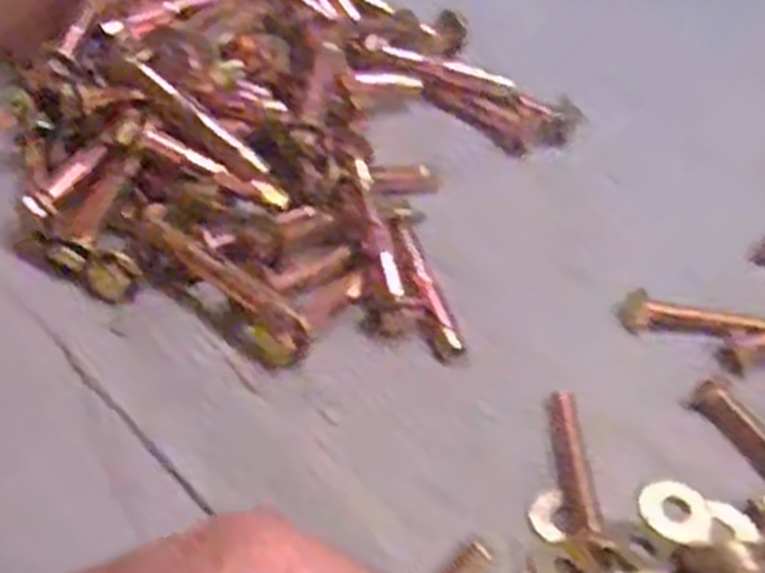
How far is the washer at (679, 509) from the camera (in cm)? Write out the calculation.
Opposite edges: (638, 513), (711, 513)
Physical size ≈ 2.2 cm
Size in the image = 711 - 638 = 73 px
Focal length ≈ 1040 px
Depth = focal length × physical size / size in the image = 1040 × 2.2 / 73 = 31.3 cm
